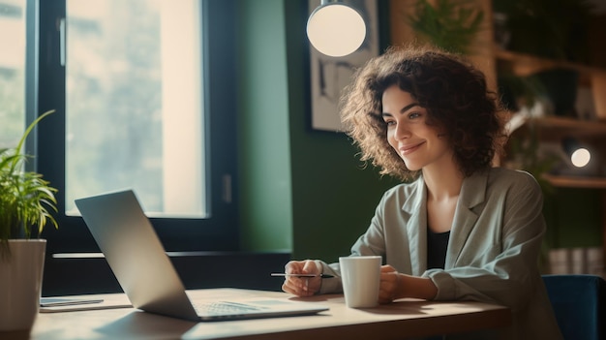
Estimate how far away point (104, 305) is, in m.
1.562
